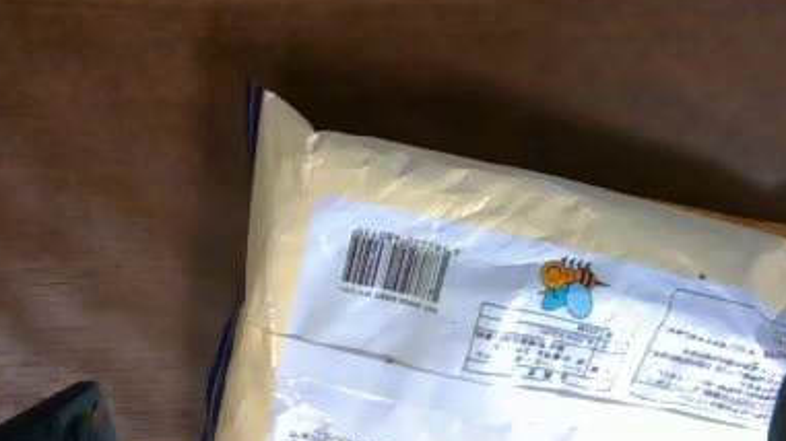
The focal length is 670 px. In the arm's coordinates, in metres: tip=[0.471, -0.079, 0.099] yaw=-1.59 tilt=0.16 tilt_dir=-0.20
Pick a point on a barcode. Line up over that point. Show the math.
Barcode: at (393, 262)
Spot straight below the gripper: (436, 231)
Gap right in the picture ≈ -0.011 m
Gap up in the picture ≈ -0.008 m
Picture right, in the arm's axes = (cos(yaw), sin(yaw)) = (cos(-1.59), sin(-1.59)) = (-0.019, -1.000)
Picture up, in the arm's axes = (-sin(yaw), cos(yaw)) = (1.000, -0.019)
Move = gap right · picture right + gap up · picture up = -0.011 · (-0.019, -1.000) + (-0.008) · (1.000, -0.019) = (-0.008, 0.011) m
New position = tip + move = (0.471, -0.079) + (-0.008, 0.011) = (0.463, -0.068) m
Distance to move = √((-0.008)² + 0.011²) = 0.014 m
Lined up already (within 0.02 m)? 0.014 < 0.02, so yes
